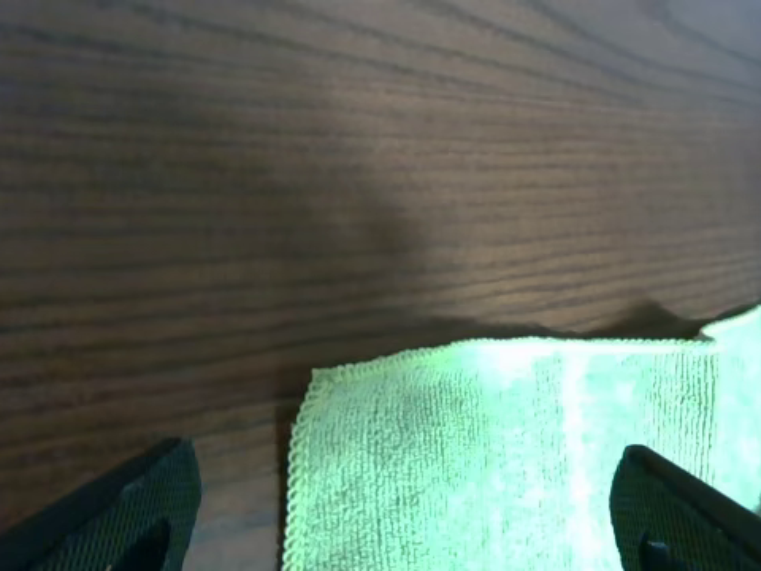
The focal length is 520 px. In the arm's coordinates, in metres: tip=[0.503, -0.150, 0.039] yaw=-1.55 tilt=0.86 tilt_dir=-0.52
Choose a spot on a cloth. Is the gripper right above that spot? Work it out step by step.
Cloth: at (463, 436)
Going straight down, the gripper lands at: (312, 453)
Error right in the picture ≈ 0.047 m
Error up in the picture ≈ 0.004 m
Picture right, in the arm's axes = (cos(yaw), sin(yaw)) = (cos(-1.55), sin(-1.55)) = (0.021, -1.000)
Picture up, in the arm's axes = (-sin(yaw), cos(yaw)) = (1.000, 0.021)
Move = error right * picture right + error up * picture up = 0.047 * (0.021, -1.000) + 0.004 * (1.000, 0.021) = (0.005, -0.047) m
New position = tip + move = (0.503, -0.150) + (0.005, -0.047) = (0.508, -0.197) m
Distance to move = sqrt(0.005^2 + (-0.047)^2) = 0.047 m
Lined up (within 0.02 m)? 0.047 >= 0.02, so no
